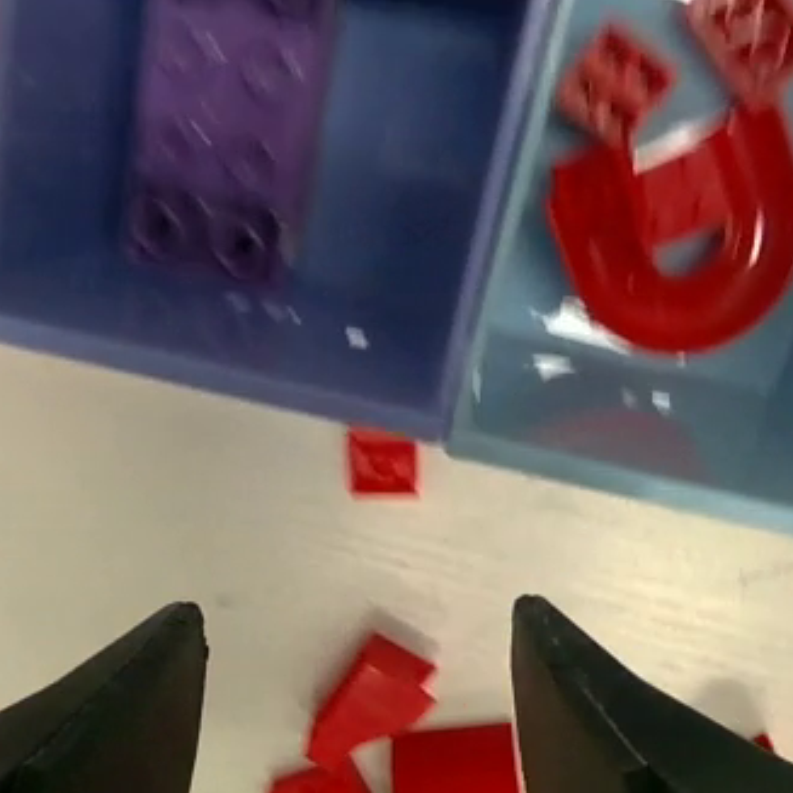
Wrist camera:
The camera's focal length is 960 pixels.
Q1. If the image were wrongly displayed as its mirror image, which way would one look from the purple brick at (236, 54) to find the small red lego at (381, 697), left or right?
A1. left

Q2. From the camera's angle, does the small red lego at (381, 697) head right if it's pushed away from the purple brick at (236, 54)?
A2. yes

